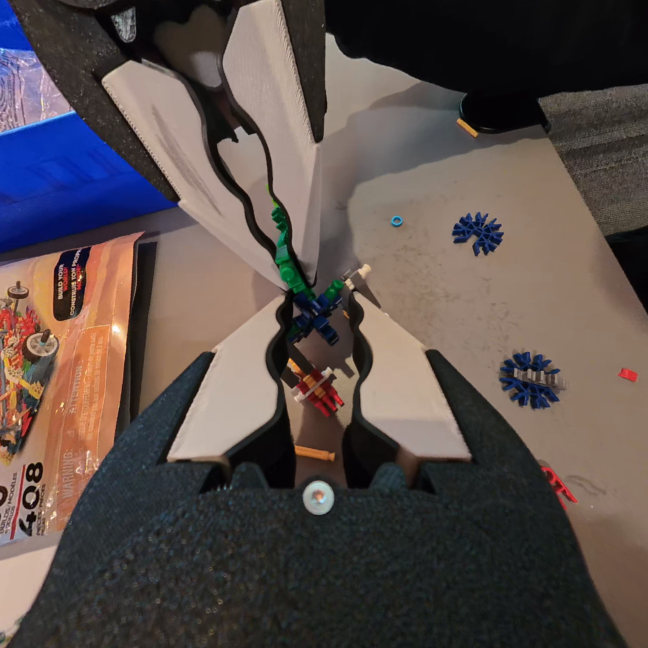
Q: the spot at (586, 17) vs the spot at (624, 109), which is further away
(A) the spot at (586, 17)
(B) the spot at (624, 109)
A: B
Q: the spot at (115, 400) vs the spot at (227, 438), which is further away
(A) the spot at (115, 400)
(B) the spot at (227, 438)
A: A
Q: the spot at (56, 554) vs the spot at (5, 524), which is further away
(A) the spot at (56, 554)
(B) the spot at (5, 524)
A: B
Q: How far away from the viewer does the spot at (85, 350) sit?
(A) 21.4 cm
(B) 38.7 cm
A: A
Q: Please determine how far apart the spot at (624, 109) and the spot at (586, 17) are.
(A) 244.8 cm
(B) 154.9 cm
A: B
Q: What's the 3D distance the spot at (227, 438) to the spot at (115, 400)?
(A) 31.7 cm
(B) 11.9 cm
(C) 51.9 cm
(D) 19.4 cm
A: D
